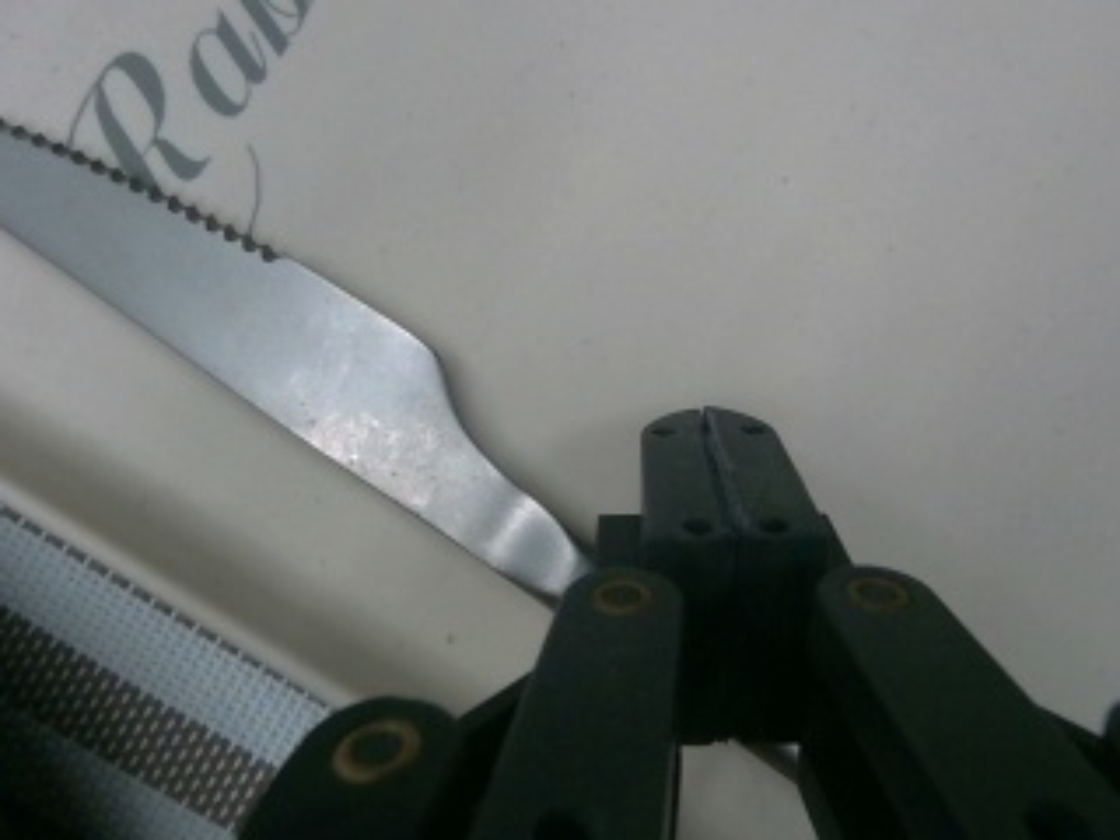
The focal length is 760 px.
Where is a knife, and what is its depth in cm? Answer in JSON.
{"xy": [260, 323], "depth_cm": 11.2}
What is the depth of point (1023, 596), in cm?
11.4
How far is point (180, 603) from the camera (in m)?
0.112
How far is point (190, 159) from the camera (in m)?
0.113
